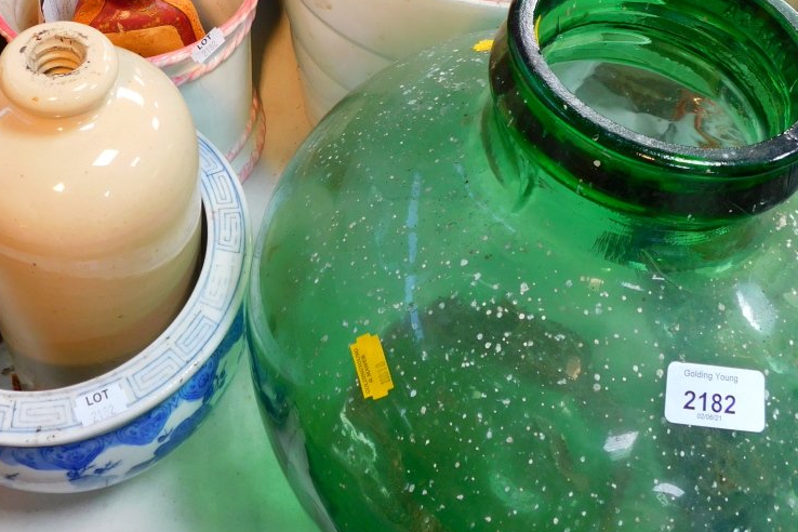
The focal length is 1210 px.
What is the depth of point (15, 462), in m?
0.763
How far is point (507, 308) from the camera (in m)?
0.656
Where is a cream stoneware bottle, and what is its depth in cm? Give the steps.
Location: (75, 200)
Edges: (62, 22), (91, 375)
Size in pixels = sqrt((91 - 62)^2 + (375 - 22)^2) = 354 px
True size: about 21.5 cm
Distance = focal length * true size / size in pixels = 1210 * 21.5 / 354 = 73.5 cm
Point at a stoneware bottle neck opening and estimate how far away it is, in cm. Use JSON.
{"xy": [57, 69], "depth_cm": 73.6}
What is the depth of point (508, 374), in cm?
65.2
